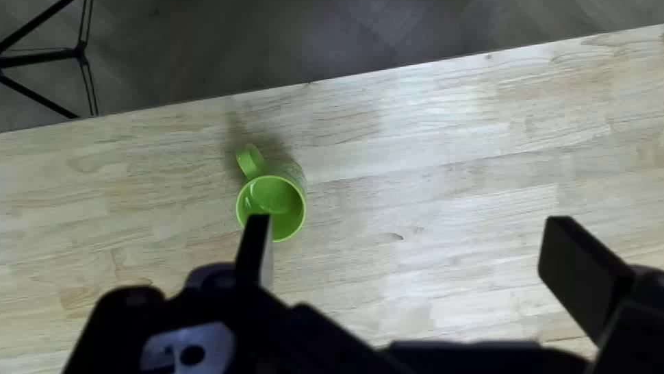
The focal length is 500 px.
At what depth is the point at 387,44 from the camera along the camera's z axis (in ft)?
4.282

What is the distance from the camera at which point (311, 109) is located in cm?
66.2

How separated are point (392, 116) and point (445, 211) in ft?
0.513

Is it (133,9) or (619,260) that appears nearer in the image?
(619,260)

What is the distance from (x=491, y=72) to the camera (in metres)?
0.652

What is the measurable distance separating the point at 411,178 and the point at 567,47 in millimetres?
258

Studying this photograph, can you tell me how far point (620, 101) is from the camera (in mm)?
668

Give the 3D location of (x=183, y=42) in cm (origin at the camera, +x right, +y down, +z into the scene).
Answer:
(-39.1, -37.8, 129.4)

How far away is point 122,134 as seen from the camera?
2.184 feet

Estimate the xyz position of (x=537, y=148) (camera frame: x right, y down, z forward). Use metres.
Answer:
(0.276, -0.052, 0.685)

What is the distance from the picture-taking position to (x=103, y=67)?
4.299 feet

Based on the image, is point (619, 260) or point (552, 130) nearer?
point (619, 260)

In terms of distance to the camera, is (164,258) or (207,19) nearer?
(164,258)

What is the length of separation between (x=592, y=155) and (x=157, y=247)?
61.8 centimetres

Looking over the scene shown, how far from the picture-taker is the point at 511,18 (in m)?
1.293

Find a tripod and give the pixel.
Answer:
[33,55]

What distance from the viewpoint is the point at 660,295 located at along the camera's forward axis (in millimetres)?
114

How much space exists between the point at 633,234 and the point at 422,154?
0.326m
